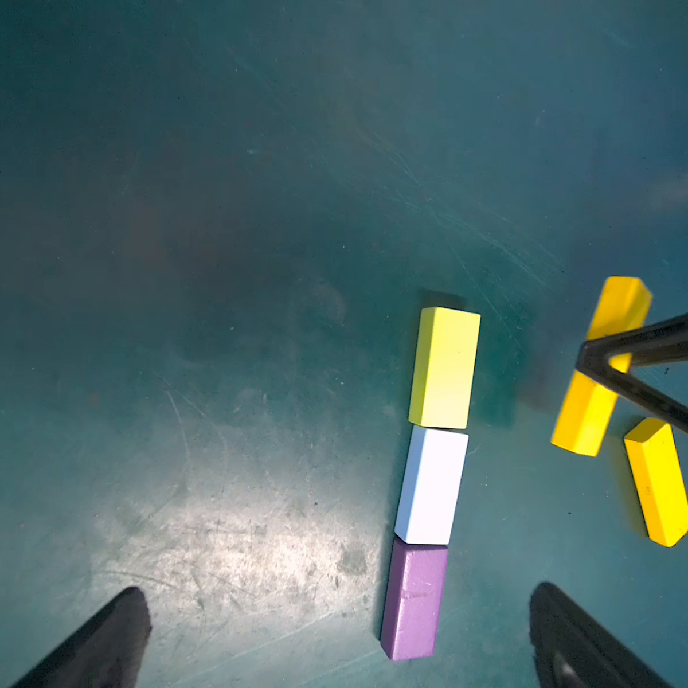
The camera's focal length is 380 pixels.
Ignoring sideways offset, the orange-yellow block at (649, 442) is ahead of the fingertips along the gripper's axis by 15.1 centimeters.
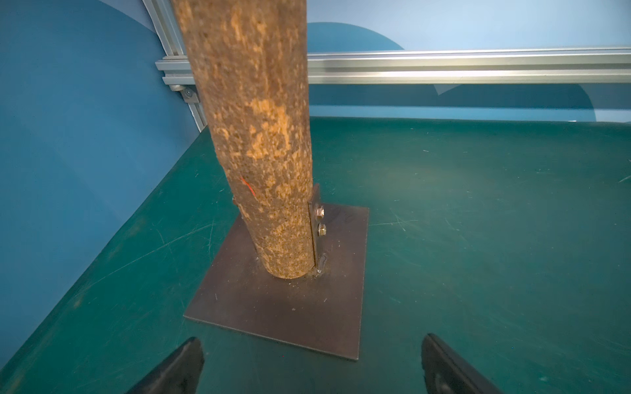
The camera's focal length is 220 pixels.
Ignoring sideways offset, the dark base plate at (305, 312) is ahead of the fingertips along the gripper's axis by 5.6 centimeters.
